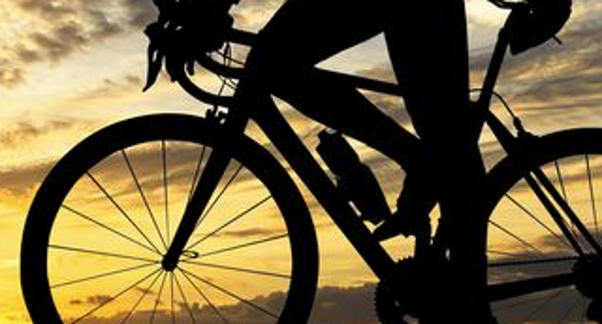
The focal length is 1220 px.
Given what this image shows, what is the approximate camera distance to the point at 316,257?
17.7 feet

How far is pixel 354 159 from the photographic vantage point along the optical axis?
17.8 ft

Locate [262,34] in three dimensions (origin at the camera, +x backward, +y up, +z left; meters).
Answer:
(-5.21, 0.54, 0.16)

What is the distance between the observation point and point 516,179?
580 cm

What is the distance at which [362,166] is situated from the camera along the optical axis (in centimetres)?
544

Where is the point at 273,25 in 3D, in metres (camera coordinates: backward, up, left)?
(-5.19, 0.58, 0.12)

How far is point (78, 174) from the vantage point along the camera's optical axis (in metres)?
5.22

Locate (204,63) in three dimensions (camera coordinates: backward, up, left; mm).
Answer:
(-5304, 429, 420)

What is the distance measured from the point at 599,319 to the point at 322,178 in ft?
5.08

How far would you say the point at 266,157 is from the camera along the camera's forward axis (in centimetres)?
538

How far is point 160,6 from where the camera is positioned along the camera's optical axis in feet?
17.0

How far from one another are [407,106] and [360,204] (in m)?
0.48

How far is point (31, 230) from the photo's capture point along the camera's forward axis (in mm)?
5210

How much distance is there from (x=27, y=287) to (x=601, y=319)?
2704mm

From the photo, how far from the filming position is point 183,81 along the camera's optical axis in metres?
5.30
